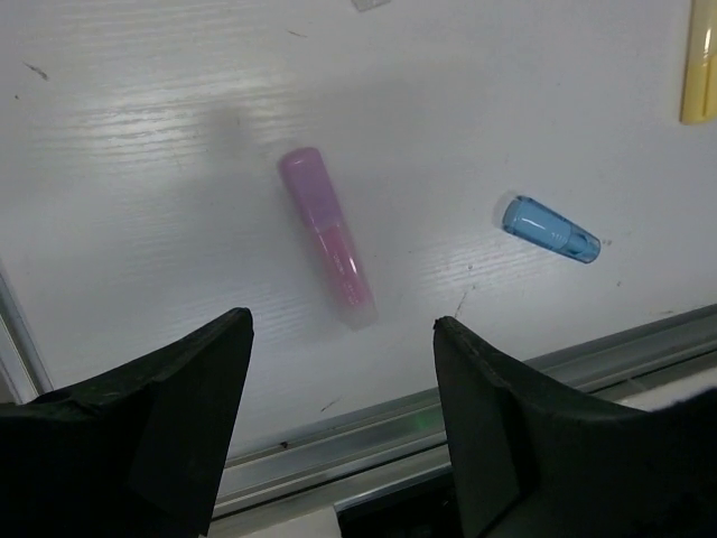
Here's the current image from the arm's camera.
Q1. How big is the gap between the gripper tips and the blue marker at 533,223? Tell me briefly.
A1. About 20.0 centimetres.

Q2. The pink marker at 303,168, left or right of the fingertips, and how much? Tell me briefly.
A2. Approximately 2.6 centimetres left.

Q3. Quick one: depth of the pink marker at 303,168? Tell me briefly.
A3. I'd say 24.5 centimetres.

